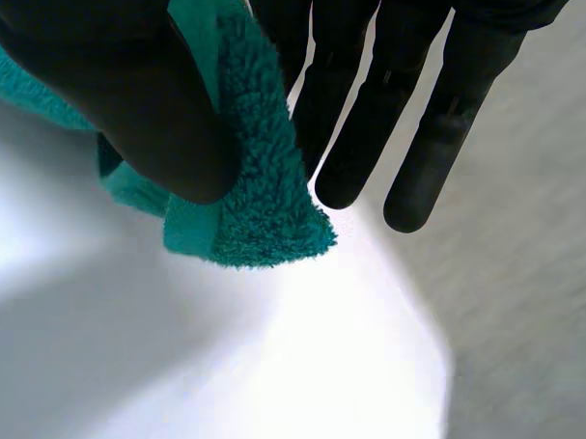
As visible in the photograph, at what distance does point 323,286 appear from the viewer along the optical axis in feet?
1.42

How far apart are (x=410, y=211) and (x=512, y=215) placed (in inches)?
19.55

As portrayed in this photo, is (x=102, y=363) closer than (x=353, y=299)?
Yes

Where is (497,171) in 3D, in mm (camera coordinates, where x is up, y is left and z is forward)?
(68, -289, 537)

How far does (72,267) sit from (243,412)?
156 millimetres

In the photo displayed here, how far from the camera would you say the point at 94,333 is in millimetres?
216

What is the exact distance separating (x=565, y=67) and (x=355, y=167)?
50.5cm

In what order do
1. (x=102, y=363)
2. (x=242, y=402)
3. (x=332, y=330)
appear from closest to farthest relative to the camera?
(x=102, y=363) < (x=242, y=402) < (x=332, y=330)

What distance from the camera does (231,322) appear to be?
0.984 ft

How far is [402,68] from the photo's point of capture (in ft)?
0.42

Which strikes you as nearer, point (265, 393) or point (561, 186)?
point (265, 393)

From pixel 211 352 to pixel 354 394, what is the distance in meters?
0.19

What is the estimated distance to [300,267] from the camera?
0.41 m

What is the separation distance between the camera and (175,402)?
0.24 metres

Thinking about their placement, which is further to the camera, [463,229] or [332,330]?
[463,229]

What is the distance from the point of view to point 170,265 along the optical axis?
275mm

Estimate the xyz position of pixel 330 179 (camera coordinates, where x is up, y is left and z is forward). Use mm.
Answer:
(15, -14, 145)

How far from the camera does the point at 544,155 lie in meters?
0.51

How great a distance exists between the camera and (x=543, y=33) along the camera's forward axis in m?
0.49

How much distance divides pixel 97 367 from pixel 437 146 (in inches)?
8.21

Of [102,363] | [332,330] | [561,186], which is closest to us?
[102,363]

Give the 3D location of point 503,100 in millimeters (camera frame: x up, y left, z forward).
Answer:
(162, -288, 519)

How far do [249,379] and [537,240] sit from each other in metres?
0.46
